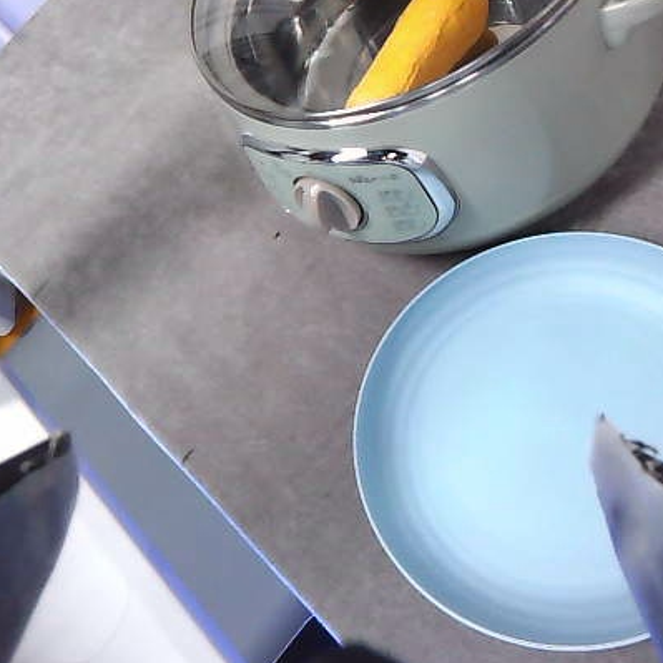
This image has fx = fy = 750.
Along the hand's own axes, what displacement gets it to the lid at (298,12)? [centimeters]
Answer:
2.7 cm to the left, 7.5 cm up and 39.1 cm forward
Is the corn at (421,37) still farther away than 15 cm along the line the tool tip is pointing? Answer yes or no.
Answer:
Yes
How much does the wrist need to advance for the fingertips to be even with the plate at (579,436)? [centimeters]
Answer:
~19.7 cm
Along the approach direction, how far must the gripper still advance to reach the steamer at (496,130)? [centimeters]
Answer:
~23.3 cm
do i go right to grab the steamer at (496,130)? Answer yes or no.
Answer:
Yes
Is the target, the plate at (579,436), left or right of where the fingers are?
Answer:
Right
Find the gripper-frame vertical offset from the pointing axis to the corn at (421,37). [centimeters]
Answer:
6.2 cm up
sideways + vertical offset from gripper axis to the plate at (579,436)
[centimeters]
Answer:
11.4 cm to the right and 11.5 cm down
